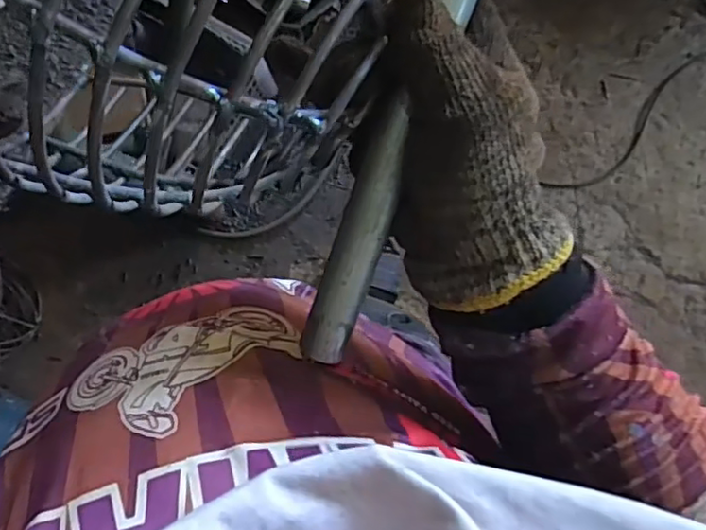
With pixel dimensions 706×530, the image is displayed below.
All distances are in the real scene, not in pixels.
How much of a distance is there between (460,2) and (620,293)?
1187 millimetres

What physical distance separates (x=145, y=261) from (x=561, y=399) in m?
1.144

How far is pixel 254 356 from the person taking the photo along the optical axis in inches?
12.23

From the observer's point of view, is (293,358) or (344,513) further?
(293,358)

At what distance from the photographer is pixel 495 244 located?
10.76 inches

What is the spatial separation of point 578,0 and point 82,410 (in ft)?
4.222

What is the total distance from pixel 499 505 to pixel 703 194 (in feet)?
4.211

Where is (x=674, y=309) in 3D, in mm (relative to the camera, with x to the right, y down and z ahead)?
(625, 80, 1299)

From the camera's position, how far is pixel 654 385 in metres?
0.312

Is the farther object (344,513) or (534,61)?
(534,61)

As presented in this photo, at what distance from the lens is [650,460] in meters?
0.304

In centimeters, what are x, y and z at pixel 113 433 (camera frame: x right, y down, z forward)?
(-11.0, 7.6, 28.0)

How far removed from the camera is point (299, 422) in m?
0.287

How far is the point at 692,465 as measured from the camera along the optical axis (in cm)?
30.4

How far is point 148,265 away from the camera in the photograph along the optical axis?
1308mm

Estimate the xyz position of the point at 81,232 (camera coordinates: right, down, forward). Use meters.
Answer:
(-0.596, -0.072, 1.296)

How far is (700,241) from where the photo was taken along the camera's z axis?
1309 millimetres

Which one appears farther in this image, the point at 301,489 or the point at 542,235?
the point at 542,235

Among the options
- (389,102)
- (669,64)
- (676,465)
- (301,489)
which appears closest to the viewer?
(301,489)

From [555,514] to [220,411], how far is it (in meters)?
0.142

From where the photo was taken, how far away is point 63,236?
1.293m

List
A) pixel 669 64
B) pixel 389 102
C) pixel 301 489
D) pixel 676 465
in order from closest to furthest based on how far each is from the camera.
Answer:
1. pixel 301 489
2. pixel 389 102
3. pixel 676 465
4. pixel 669 64

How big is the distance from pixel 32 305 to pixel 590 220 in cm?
119.0
